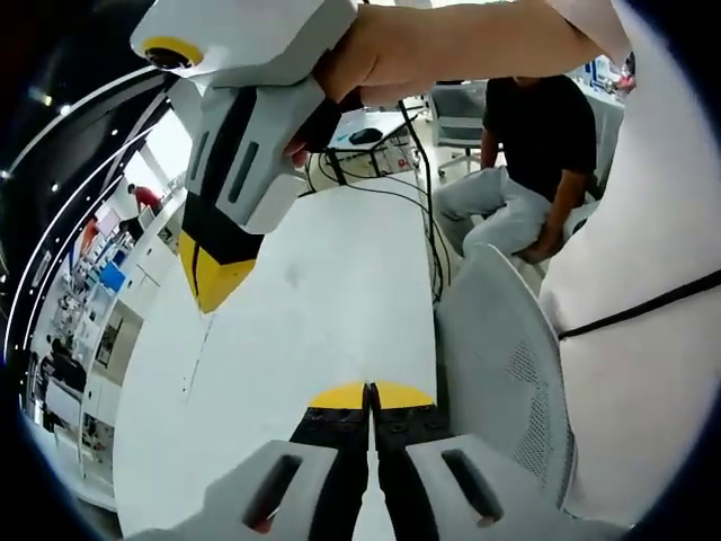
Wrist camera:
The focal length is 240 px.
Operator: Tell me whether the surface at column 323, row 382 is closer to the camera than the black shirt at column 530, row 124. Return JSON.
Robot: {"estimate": true}
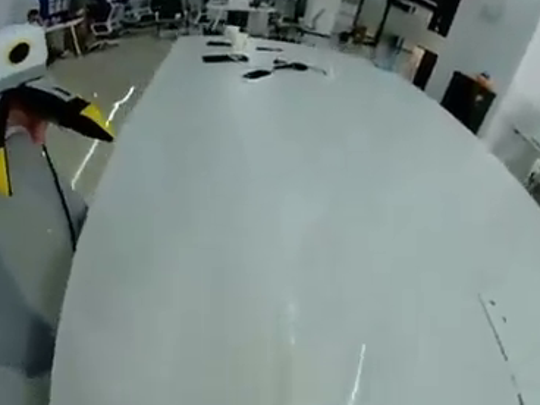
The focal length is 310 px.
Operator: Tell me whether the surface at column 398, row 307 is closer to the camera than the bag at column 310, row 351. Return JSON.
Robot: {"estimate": false}
